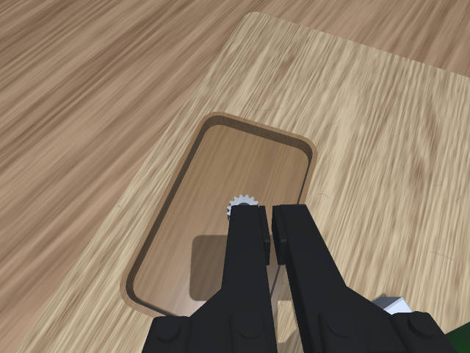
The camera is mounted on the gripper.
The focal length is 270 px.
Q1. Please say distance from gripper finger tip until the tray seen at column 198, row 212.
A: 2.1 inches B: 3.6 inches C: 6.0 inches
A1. C

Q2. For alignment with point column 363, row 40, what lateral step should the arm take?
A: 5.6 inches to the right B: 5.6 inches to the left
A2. A

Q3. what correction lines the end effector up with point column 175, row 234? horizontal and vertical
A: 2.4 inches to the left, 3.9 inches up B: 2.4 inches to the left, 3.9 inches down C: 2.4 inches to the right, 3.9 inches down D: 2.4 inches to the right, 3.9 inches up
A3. B

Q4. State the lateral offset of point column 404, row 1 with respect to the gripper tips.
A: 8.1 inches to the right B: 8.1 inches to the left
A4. A

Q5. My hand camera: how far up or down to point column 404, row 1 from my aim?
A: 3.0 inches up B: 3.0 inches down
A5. A

